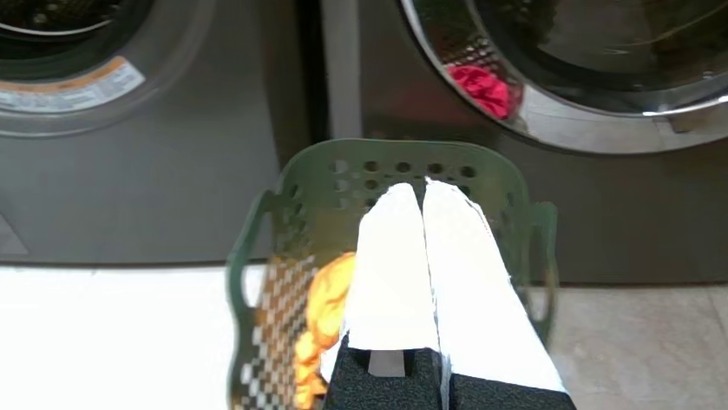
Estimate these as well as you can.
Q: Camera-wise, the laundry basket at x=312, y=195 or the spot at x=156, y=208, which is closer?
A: The laundry basket at x=312, y=195 is closer to the camera.
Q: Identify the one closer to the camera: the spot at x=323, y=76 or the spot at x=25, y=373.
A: That's the spot at x=323, y=76.
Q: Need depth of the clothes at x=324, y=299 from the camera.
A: The depth is 71.8 cm.
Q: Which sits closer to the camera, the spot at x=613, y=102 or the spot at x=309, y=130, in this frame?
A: The spot at x=613, y=102 is closer to the camera.
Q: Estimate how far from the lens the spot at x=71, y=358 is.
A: 80.8 cm from the camera.
